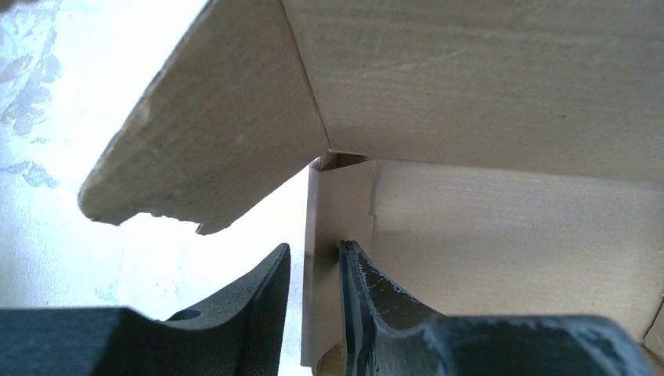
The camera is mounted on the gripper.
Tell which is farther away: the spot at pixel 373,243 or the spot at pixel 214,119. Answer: the spot at pixel 373,243
